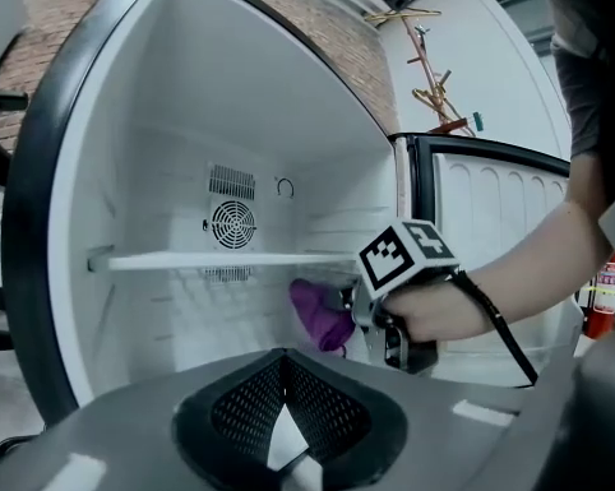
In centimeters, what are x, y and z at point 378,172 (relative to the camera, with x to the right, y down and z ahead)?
(13.0, -13.3, 33.9)

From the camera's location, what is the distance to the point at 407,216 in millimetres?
328

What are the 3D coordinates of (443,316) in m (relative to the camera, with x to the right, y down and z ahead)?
(0.136, 0.068, 0.166)

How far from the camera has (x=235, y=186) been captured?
1.060ft

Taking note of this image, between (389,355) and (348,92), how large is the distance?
309mm

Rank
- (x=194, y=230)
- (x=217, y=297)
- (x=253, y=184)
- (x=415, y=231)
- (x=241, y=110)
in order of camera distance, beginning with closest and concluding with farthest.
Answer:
(x=415, y=231) < (x=241, y=110) < (x=194, y=230) < (x=217, y=297) < (x=253, y=184)

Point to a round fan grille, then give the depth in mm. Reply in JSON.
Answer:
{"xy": [234, 225], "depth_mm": 311}

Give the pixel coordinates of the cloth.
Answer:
(320,314)

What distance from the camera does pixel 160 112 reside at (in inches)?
7.42

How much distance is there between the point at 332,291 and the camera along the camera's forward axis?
0.906 ft

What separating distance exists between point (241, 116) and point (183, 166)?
0.115m

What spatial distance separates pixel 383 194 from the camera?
0.336 m

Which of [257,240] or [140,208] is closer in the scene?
[140,208]

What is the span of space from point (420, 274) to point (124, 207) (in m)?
0.362

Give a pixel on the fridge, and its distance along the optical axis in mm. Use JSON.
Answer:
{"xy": [195, 125], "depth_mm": 235}

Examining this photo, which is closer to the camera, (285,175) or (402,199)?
(402,199)

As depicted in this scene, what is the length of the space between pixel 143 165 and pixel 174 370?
321 mm

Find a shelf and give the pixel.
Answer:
(221, 260)

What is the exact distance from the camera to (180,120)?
215 mm

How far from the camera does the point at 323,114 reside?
242mm

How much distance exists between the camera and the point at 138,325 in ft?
0.646
